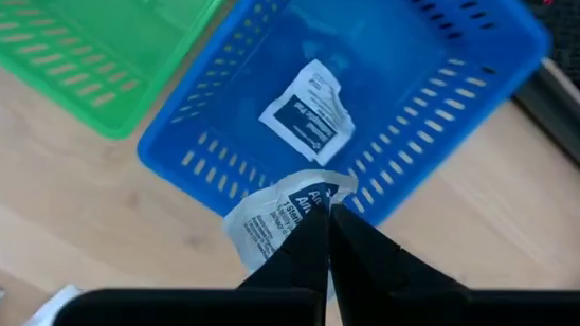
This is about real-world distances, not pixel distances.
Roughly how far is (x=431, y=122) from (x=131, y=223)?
19.3 centimetres

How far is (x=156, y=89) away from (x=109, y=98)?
0.116 ft

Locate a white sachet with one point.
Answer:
(270, 216)

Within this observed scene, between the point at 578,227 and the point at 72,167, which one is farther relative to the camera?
the point at 578,227

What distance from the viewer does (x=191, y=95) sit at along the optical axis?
5.96 inches

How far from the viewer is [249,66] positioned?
19.2 cm

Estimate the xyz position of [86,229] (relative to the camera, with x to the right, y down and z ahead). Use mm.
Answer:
(-134, 43, 225)

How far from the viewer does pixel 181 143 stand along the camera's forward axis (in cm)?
17.1

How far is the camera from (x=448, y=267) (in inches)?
9.77

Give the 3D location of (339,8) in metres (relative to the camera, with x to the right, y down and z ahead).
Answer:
(0.027, -0.083, 0.183)

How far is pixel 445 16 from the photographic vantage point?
171 millimetres

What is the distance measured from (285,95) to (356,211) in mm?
75

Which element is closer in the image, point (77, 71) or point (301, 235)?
point (301, 235)

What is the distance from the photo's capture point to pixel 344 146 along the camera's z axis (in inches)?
8.18

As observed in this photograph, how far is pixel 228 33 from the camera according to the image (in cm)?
13.3

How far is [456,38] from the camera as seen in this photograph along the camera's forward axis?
18.0 centimetres

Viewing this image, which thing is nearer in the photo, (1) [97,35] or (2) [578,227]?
(1) [97,35]

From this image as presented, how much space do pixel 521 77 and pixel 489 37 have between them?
1.02 inches
